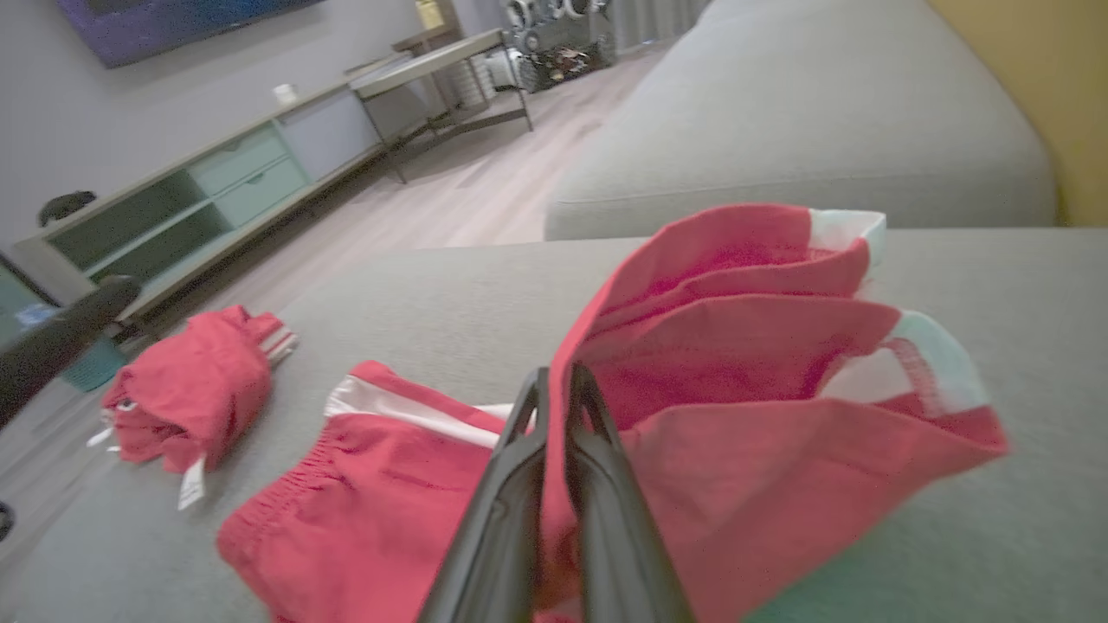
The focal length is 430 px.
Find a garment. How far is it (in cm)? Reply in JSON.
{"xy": [187, 399], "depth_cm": 30.4}
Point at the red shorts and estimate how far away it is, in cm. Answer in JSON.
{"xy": [737, 372], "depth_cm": 12.9}
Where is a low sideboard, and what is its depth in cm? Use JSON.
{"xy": [198, 190], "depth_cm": 173.1}
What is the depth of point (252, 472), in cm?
29.2
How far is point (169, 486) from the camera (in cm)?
31.9
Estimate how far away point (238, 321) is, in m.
0.381
